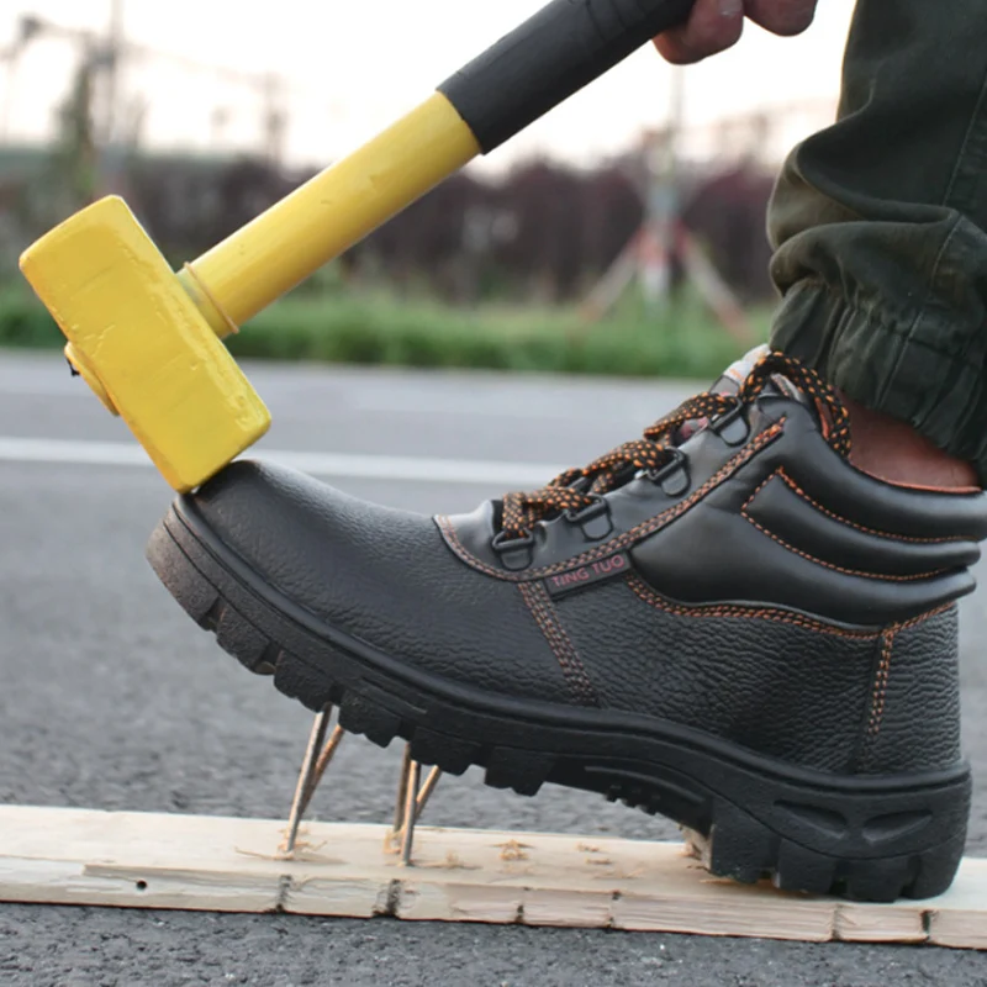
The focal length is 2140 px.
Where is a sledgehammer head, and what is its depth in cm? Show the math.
Location: (144, 342)
Endpoints: (63, 223), (226, 463)
Size in the image = √((226 - 63)² + (463 - 223)²) = 290 px
Real size ≈ 9.7 cm
Depth = focal length × real size / size in the image = 2140 × 9.7 / 290 = 71.6 cm
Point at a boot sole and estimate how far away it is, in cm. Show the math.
Location: (585, 747)
Endpoints: (147, 555), (955, 870)
Size in the image = √((955 - 147)² + (870 - 555)²) = 867 px
Real size ≈ 29.9 cm
Depth = focal length × real size / size in the image = 2140 × 29.9 / 867 = 73.8 cm
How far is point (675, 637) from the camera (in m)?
0.744
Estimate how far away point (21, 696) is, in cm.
100.0
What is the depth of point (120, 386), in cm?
71.4
